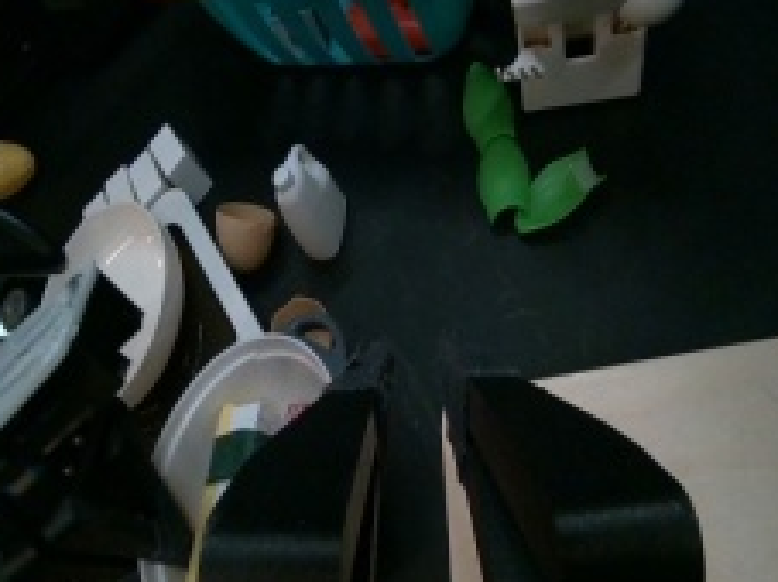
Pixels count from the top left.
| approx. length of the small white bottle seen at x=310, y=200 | 2.5 inches |
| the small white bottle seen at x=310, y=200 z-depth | 13.7 inches |
